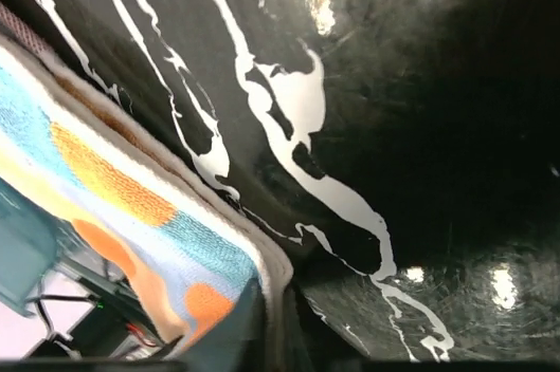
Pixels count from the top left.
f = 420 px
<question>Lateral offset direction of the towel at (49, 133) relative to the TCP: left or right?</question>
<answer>Left</answer>
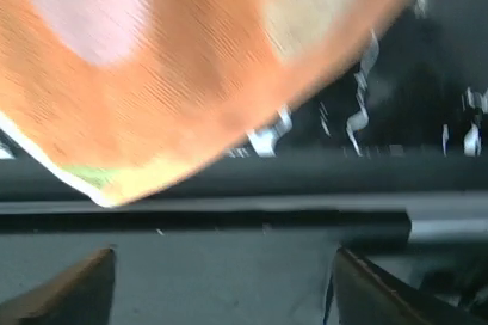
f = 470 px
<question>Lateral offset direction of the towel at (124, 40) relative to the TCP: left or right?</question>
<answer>Left</answer>
